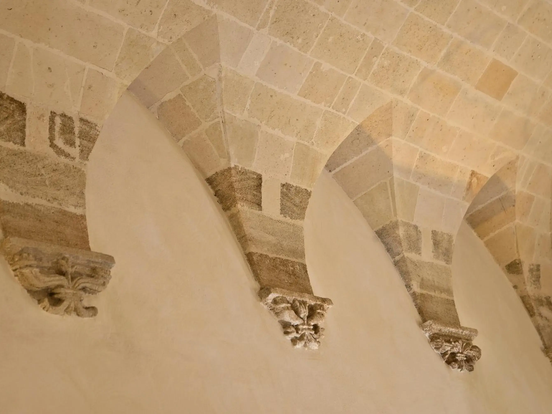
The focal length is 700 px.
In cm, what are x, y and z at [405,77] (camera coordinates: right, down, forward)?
(77, -76, 412)

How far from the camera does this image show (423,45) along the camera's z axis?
4043 millimetres

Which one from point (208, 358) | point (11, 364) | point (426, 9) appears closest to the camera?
point (11, 364)

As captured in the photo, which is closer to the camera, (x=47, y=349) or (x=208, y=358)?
(x=47, y=349)

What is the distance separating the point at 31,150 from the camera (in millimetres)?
2860

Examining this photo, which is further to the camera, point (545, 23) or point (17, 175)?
point (545, 23)

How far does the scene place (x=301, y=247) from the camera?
3703 millimetres

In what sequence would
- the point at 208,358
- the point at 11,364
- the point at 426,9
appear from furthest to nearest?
the point at 426,9 > the point at 208,358 > the point at 11,364

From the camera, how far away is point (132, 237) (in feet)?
10.1

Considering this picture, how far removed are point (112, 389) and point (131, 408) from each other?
0.10m

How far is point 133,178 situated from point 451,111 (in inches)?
85.4

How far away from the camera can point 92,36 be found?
10.3ft

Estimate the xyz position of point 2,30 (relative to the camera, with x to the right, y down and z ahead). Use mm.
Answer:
(-1141, -737, 2900)

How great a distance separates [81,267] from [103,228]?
13.0 inches

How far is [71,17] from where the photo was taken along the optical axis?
3.06 m

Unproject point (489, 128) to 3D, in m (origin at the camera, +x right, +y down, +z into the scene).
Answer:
(1.41, -0.52, 4.61)

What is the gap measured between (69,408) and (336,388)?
1.41 meters

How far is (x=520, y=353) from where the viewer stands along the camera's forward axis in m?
4.73

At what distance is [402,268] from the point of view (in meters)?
4.34

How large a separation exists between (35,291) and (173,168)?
113cm

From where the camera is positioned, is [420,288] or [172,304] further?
[420,288]

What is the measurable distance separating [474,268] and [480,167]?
764 mm

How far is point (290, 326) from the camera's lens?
3.34m
